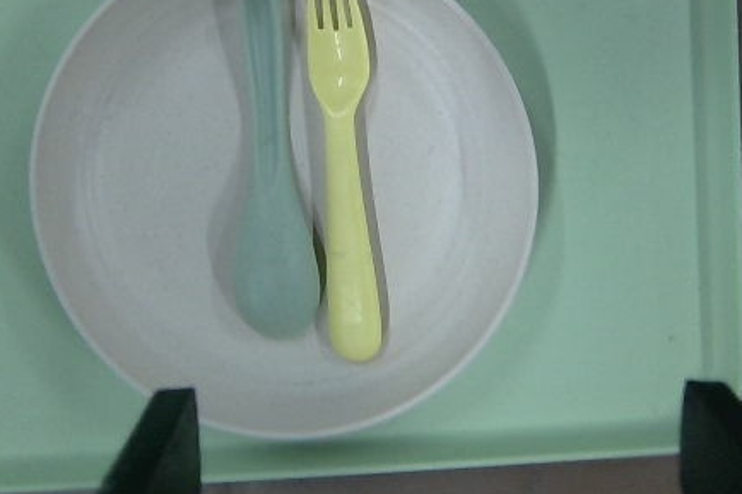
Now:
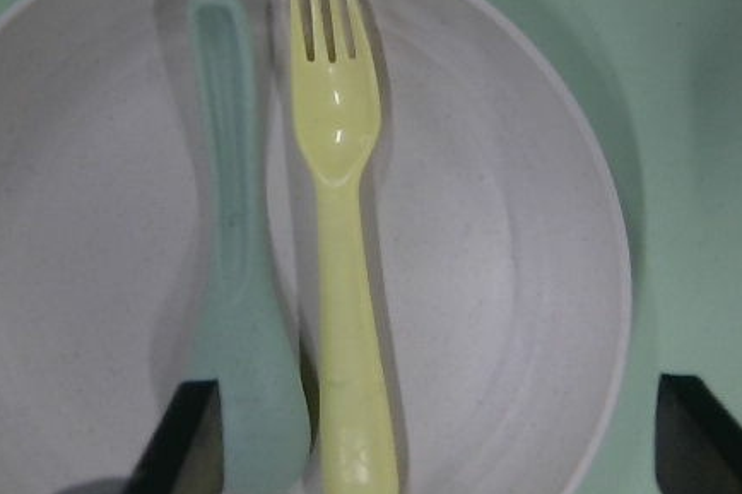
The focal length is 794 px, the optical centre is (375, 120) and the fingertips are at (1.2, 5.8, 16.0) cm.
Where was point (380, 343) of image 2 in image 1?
[368, 227]
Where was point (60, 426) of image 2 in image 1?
[144, 285]
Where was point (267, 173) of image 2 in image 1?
[290, 107]
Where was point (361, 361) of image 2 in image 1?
[355, 238]
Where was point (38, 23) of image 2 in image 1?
[134, 2]
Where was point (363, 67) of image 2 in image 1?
[357, 33]
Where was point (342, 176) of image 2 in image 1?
[343, 110]
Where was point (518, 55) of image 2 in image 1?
[464, 27]
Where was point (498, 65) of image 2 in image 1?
[451, 34]
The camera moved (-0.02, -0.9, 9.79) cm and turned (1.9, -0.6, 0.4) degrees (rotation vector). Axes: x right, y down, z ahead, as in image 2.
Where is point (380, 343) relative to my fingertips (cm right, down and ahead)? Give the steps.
Same point in image 1: (368, 227)
Lens distortion: small
With the camera's turn undone = (368, 227) rotated by (-1.9, 0.6, -0.4) degrees = (377, 254)
Parallax in y = 254 − 343 = -89 px
Pixels from centre = 254 − 120 = 134 px
Depth = (focal length × move down − pixels from centre × move ahead) ÷ parallax = (794 × (-0.9) − 134 × 9.79) ÷ (-89) = (-714.6 − 1311.86) ÷ (-89) = -2026.46 ÷ (-89) = 22.8 cm
Right of the camera = (x − centre x) × depth ÷ focal length = (380 − 375) × 22.8 ÷ 794 = 0.1 cm
Down from the camera = (y − centre y) × depth ÷ focal length = (343 − 120) × 22.8 ÷ 794 = 6.4 cm
Offset = (right, down, depth) − fingertips = (0.1, 6.4, 22.8) − (1.2, 5.8, 16.0) = (-1.1, 0.6, 6.8) cm
Between the fingers? no
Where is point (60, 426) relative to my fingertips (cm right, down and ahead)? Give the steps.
Same point in image 1: (144, 285)
Lens distortion: small
With the camera's turn undone = (144, 285) rotated by (-1.9, 0.6, -0.4) degrees = (153, 314)
Parallax in y = 314 − 426 = -112 px
Pixels from centre = 314 − 120 = 194 px
Depth = (focal length × move down − pixels from centre × move ahead) ÷ parallax = (794 × (-0.9) − 194 × 9.79) ÷ (-112) = (-714.6 − 1899.26) ÷ (-112) = -2613.86 ÷ (-112) = 23.3 cm
Right of the camera = (x − centre x) × depth ÷ focal length = (60 − 375) × 23.3 ÷ 794 = -9.2 cm
Down from the camera = (y − centre y) × depth ÷ focal length = (426 − 120) × 23.3 ÷ 794 = 9.0 cm
Offset = (right, down, depth) − fingertips = (-9.2, 9.0, 23.3) − (1.2, 5.8, 16.0) = (-10.4, 3.2, 7.3) cm
Between the fingers? no
